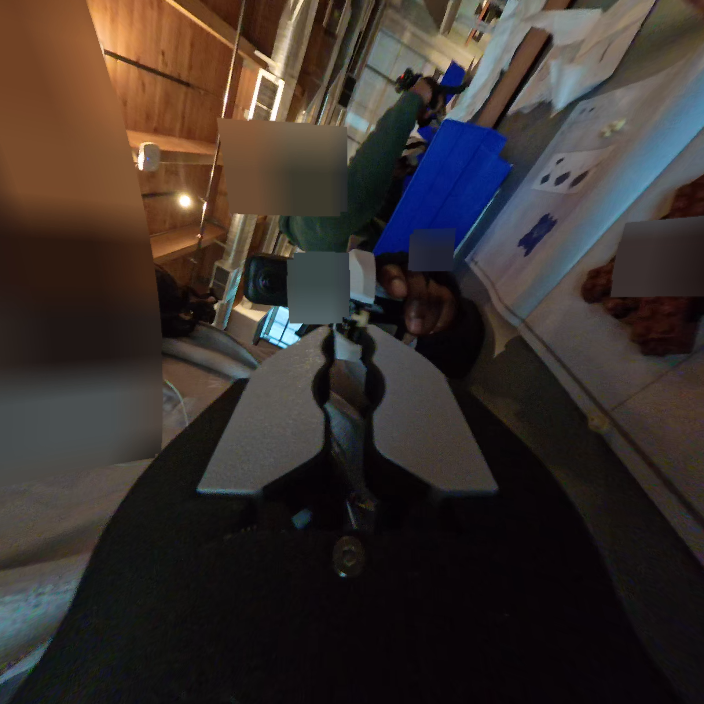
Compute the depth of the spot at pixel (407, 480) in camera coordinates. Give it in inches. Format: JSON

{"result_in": 2.6}

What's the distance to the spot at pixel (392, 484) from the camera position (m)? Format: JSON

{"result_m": 0.069}

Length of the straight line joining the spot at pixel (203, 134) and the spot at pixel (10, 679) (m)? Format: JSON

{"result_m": 5.189}

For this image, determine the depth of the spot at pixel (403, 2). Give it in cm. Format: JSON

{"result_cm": 482.4}

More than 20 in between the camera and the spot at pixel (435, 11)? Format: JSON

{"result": true}

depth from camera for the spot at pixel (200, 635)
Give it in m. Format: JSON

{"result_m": 0.041}

